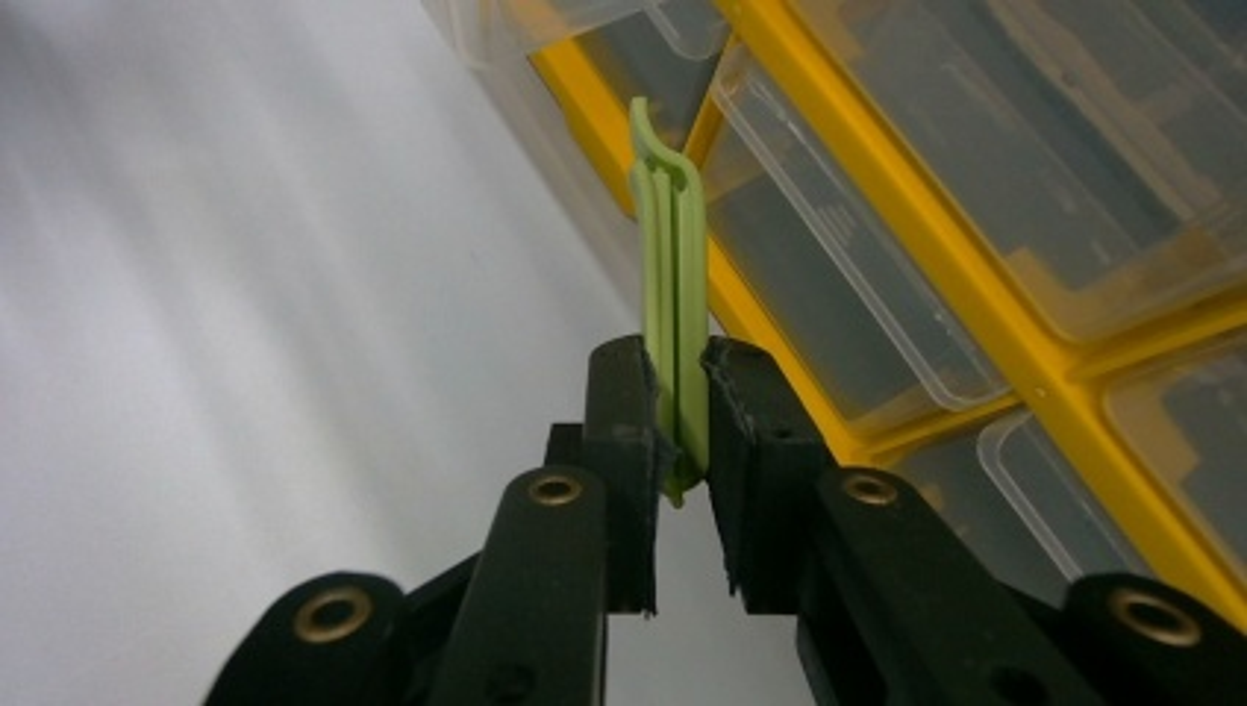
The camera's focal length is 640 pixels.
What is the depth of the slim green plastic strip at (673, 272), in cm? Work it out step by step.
Physical span: about 4.7 cm
Endpoints: (664, 143), (690, 483)
Span in the image = sqrt((690 - 664)^2 + (483 - 143)^2) = 341 px
Depth = focal length * physical span / span in the image = 640 * 4.7 / 341 = 8.8 cm
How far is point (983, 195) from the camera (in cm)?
14.1
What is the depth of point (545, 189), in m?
0.274
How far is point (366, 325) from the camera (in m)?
0.242
